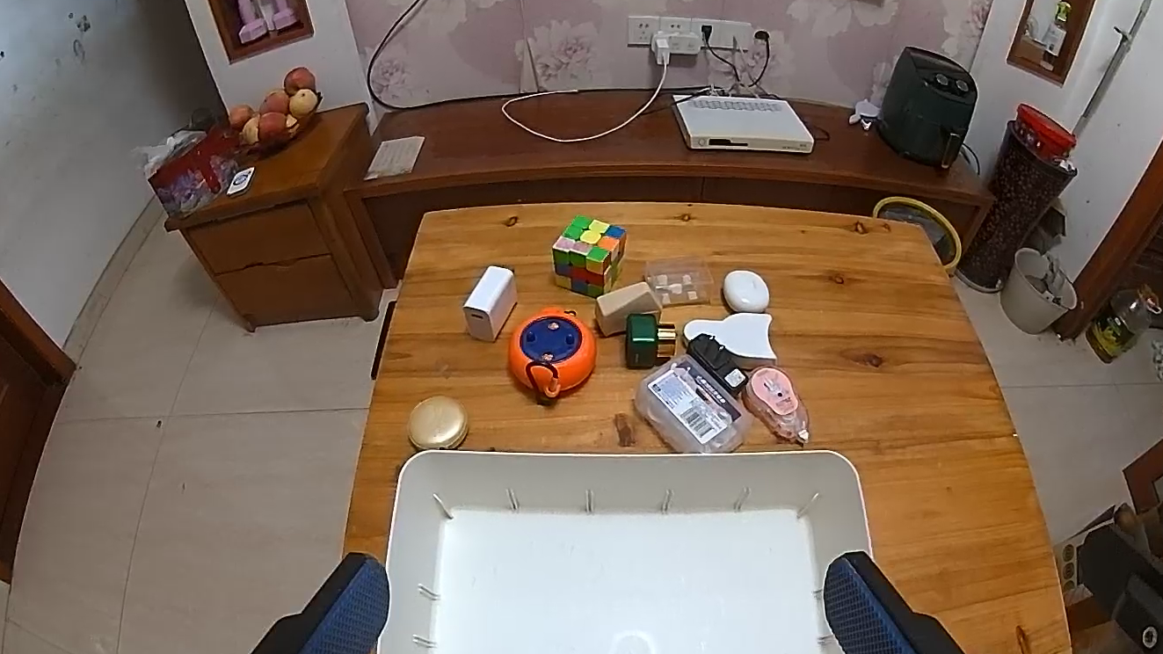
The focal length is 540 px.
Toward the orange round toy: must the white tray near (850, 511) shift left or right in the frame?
left
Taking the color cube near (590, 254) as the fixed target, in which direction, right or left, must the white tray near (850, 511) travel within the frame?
left
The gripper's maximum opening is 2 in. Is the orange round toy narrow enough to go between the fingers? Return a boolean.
false
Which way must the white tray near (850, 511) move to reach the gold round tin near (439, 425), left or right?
left
